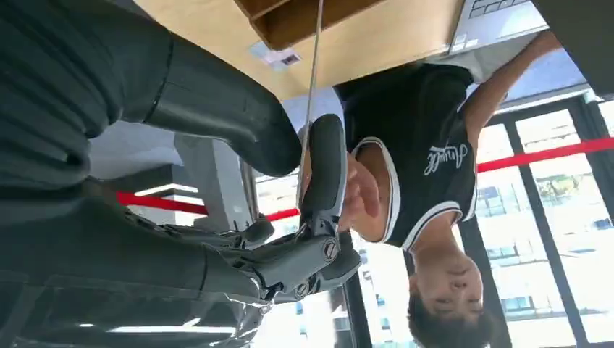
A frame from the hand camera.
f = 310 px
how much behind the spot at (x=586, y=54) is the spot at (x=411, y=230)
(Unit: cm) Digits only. 44.8
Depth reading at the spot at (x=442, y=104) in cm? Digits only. 71.1
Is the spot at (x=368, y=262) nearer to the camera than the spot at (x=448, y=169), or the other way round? spot at (x=448, y=169)
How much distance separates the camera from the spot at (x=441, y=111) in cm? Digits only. 70.9
